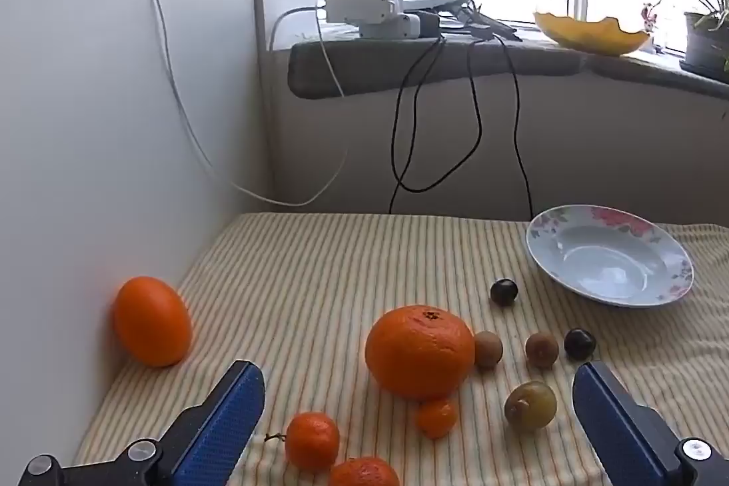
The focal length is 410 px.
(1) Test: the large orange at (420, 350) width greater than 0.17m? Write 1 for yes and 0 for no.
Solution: 0
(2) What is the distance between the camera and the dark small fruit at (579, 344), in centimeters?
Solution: Roughly 29.5cm.
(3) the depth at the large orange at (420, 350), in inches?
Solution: Roughly 9.8in.
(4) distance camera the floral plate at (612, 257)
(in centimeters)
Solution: Roughly 41.0cm.
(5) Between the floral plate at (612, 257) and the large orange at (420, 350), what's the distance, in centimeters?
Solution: Roughly 27.1cm.
